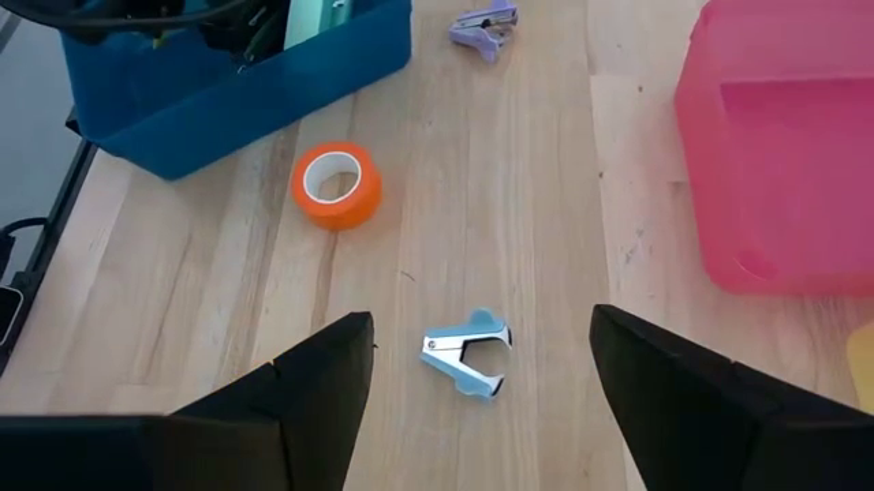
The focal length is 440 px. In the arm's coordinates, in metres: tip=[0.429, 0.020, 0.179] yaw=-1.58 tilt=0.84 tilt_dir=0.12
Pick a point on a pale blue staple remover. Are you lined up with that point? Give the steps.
Pale blue staple remover: at (443, 347)
Going straight down, the gripper lands at: (496, 409)
Offset right in the picture ≈ -0.030 m
Offset up in the picture ≈ 0.035 m
Picture right, in the arm's axes = (cos(yaw), sin(yaw)) = (cos(-1.58), sin(-1.58)) = (-0.009, -1.000)
Picture up, in the arm's axes = (-sin(yaw), cos(yaw)) = (1.000, -0.009)
Move = offset right * picture right + offset up * picture up = -0.030 * (-0.009, -1.000) + 0.035 * (1.000, -0.009) = (0.035, 0.030) m
Target = tip + move = (0.429, 0.020) + (0.035, 0.030) = (0.464, 0.050) m
Length of the move = sqrt(0.035^2 + 0.030^2) = 0.046 m
Lined up (within 0.02 m)? 0.046 >= 0.02, so no
